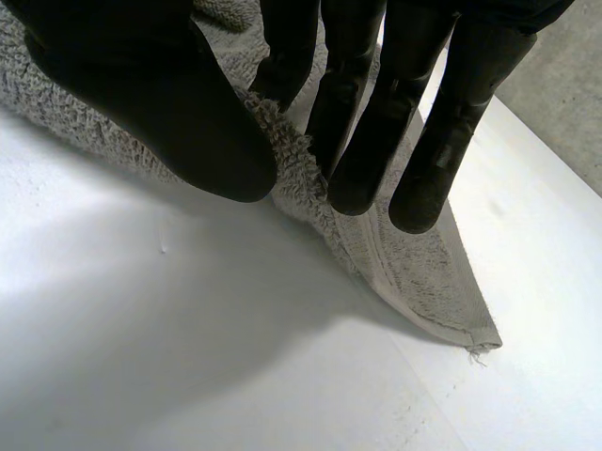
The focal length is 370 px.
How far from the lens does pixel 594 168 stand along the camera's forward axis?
0.531m

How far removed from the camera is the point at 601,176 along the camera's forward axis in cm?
52.8

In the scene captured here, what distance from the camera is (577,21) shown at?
0.513 metres

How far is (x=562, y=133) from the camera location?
55.0 centimetres

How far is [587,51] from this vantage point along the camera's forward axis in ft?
1.677

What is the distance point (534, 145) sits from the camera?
1.763ft

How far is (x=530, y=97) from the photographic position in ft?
1.867

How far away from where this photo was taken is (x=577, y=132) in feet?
1.762

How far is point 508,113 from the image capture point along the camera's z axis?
571 millimetres
